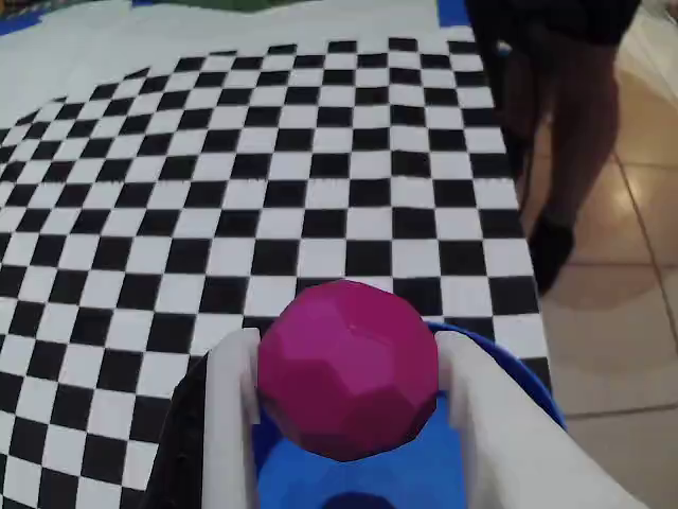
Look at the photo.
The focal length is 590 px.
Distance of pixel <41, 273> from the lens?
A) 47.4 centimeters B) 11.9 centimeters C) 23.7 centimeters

C)

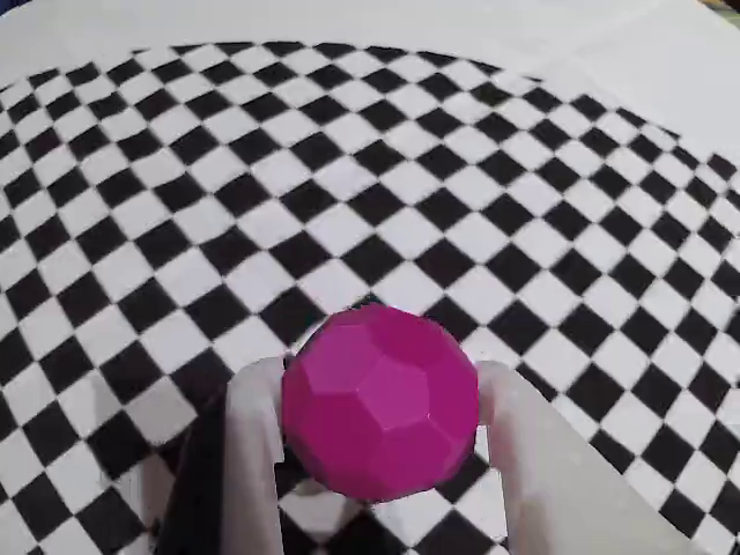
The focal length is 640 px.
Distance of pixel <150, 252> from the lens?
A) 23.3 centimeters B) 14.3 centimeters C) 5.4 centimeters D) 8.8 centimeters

A)

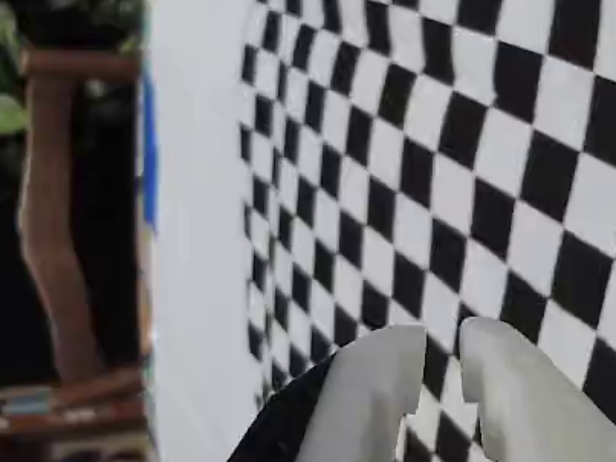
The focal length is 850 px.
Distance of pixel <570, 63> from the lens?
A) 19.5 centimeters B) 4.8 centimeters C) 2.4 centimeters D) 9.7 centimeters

A)

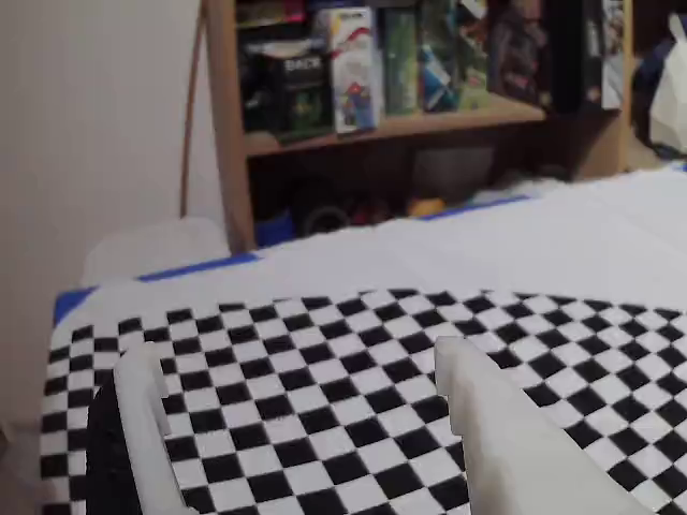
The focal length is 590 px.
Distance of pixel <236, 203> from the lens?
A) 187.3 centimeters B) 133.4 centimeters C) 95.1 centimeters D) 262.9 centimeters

C)

